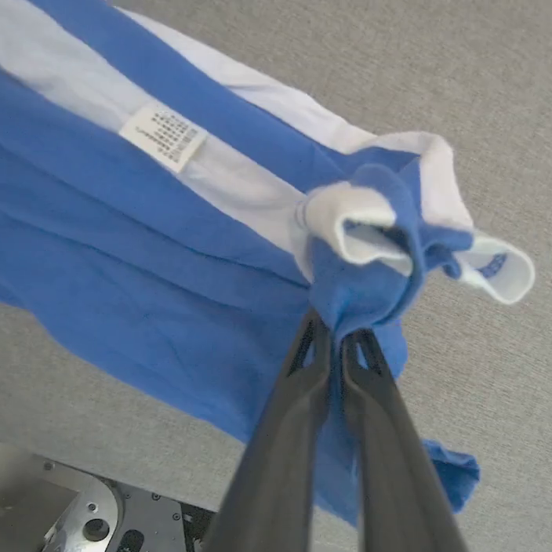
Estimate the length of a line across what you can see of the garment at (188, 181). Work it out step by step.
Real span ≈ 15.5 cm
Endpoints: (111, 373), (236, 64)
Apparent span = sqrt((236 - 111)^2 + (373 - 64)^2) = 333 px
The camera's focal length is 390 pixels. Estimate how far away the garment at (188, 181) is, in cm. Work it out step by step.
Distance = focal length * real span / apparent span = 390 * 15.5 / 333 = 18.2 cm
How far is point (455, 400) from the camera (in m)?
0.221
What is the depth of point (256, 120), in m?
0.172
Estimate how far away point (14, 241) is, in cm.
16.5
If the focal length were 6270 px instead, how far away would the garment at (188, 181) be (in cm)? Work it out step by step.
Distance = focal length * real span / apparent span = 6270 * 15.5 / 333 = 291.8 cm
